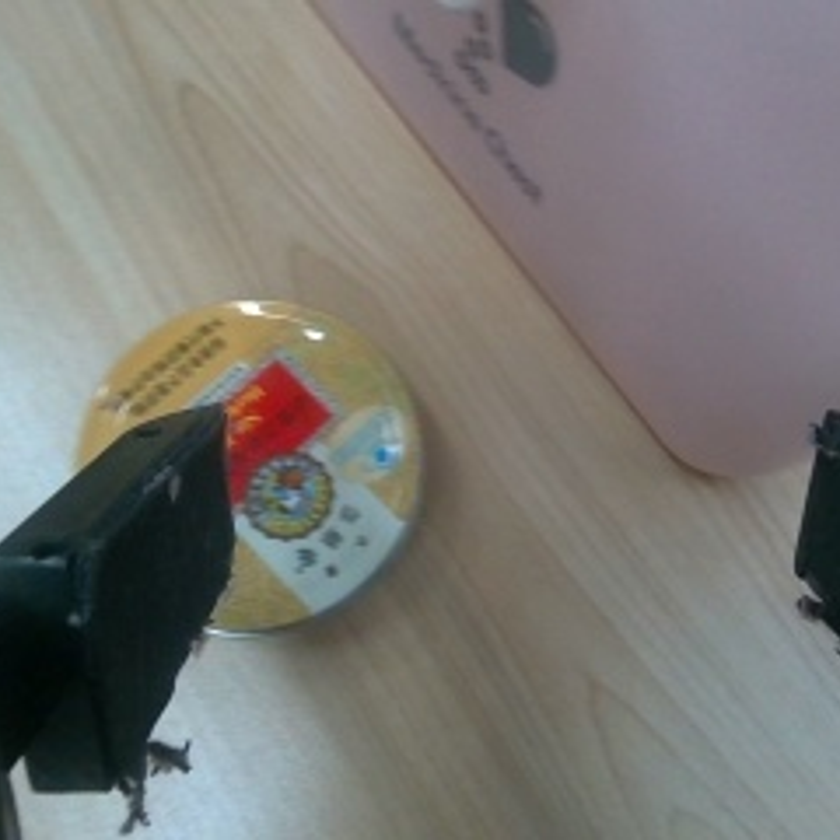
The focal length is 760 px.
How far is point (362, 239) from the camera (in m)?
0.198
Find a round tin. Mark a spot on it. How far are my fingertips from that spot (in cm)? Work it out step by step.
Where the fingertips would meet: pixel (499, 463), depth ≈ 11.2 cm
Round tin: pixel (274, 358), depth ≈ 16.2 cm
Ahead = object depth - fingertip depth = 16.2 - 11.2 = 5.0 cm
Right of the fingertips ≈ -4.4 cm
Down from the fingertips ≈ -1.9 cm
Distance = √(ahead² + right² + down²) = √(5.0² + (-4.4)² + (-1.9)²) = 6.9 cm
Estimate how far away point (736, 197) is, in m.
0.118
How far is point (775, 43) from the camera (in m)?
0.096
